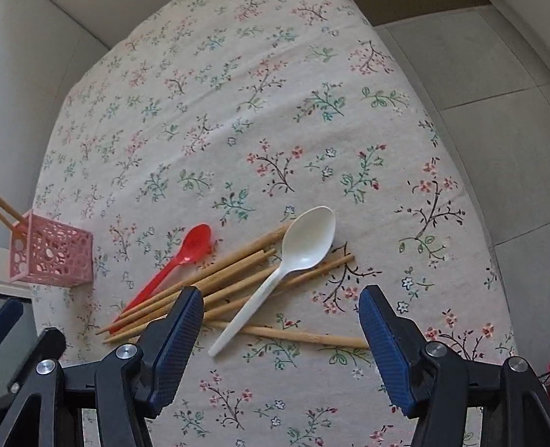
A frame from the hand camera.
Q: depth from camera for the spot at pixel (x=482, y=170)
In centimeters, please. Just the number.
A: 47.6
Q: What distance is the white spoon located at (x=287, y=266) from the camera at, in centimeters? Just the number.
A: 23.3
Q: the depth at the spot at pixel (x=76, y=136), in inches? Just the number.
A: 17.6
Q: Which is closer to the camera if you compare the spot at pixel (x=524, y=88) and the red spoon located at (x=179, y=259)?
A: red spoon located at (x=179, y=259)
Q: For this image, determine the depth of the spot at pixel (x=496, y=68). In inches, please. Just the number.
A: 19.3
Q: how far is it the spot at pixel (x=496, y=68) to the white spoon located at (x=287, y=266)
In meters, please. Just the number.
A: 0.700
